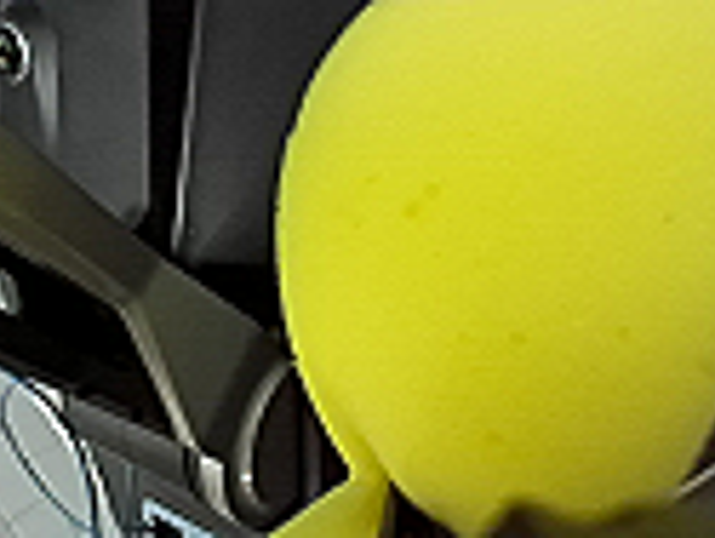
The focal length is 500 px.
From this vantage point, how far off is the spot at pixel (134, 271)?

8.9 inches.

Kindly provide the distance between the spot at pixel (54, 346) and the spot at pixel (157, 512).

12.8 inches.

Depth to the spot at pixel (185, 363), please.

9.9 inches.

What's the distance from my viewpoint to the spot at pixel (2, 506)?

38.3 inches.

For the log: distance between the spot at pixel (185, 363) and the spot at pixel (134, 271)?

2.2 inches.

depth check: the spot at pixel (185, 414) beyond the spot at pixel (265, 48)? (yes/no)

No.

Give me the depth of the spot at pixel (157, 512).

18.6 inches.

